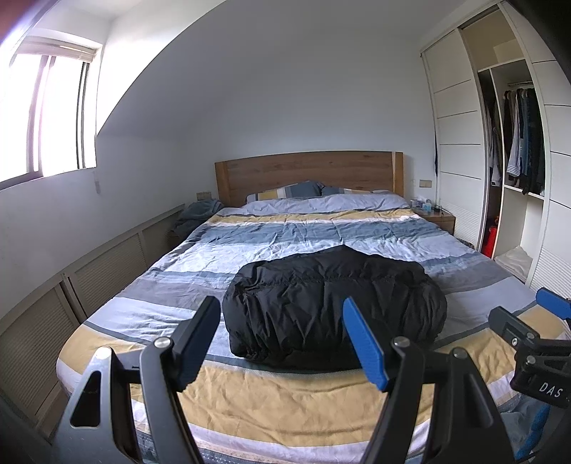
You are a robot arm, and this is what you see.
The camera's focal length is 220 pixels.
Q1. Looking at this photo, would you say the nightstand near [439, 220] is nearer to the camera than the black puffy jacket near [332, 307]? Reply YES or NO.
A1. NO.

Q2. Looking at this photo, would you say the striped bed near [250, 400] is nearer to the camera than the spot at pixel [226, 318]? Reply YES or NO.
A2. YES.

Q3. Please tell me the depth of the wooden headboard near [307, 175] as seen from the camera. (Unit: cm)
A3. 195 centimetres.

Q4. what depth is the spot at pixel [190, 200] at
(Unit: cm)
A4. 214 centimetres.

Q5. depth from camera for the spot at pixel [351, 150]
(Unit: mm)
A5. 1859 millimetres.

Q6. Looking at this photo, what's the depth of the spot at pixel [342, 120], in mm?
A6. 1794 millimetres.

